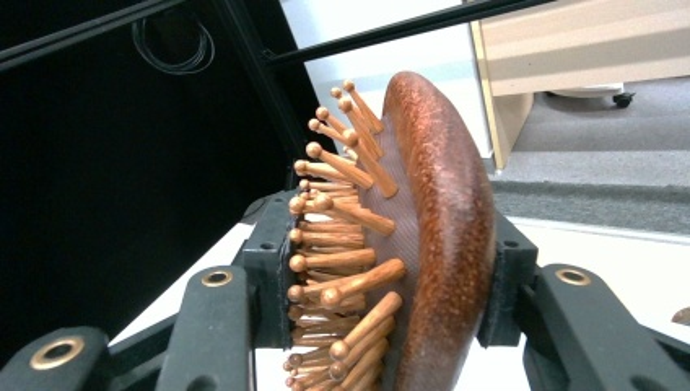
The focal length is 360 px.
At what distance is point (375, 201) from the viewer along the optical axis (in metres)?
0.092

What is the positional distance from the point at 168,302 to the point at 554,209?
1209 mm

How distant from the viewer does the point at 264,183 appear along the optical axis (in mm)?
1611

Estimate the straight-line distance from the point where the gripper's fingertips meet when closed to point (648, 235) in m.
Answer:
1.232

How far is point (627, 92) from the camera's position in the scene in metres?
1.466

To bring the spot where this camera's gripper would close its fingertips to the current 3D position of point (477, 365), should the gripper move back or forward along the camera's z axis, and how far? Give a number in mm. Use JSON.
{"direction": "forward", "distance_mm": 152}

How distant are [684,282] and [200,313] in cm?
36.3

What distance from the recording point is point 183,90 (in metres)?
1.311

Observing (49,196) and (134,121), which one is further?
(134,121)

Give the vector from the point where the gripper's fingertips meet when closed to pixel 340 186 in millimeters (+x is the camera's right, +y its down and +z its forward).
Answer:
(-10, -9, 1)

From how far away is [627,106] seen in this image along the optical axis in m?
1.478

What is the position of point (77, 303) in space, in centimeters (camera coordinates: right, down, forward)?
(-84.9, 34.6, 111.7)

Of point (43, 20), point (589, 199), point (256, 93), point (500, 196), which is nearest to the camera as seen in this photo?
point (43, 20)

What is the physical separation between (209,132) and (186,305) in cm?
145.0

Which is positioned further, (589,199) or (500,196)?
(500,196)

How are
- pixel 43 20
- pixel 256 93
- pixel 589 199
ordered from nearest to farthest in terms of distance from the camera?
pixel 43 20 → pixel 589 199 → pixel 256 93

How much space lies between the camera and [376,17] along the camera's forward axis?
1272 mm

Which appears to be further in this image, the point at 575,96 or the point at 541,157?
the point at 575,96

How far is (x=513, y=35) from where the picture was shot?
112.4 centimetres

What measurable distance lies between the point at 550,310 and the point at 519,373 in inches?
8.90

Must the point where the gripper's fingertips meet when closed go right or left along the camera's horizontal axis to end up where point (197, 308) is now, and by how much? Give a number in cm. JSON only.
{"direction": "left", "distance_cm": 3.6}

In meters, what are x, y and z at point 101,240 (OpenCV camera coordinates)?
(-0.796, 0.149, 1.154)

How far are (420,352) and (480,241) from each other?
0.023 metres

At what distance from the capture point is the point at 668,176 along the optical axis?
3.706 feet

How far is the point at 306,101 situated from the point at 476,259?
146.0 cm

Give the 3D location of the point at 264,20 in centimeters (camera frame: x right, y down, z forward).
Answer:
(-29.6, -64.9, 130.8)

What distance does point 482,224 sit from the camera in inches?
2.50
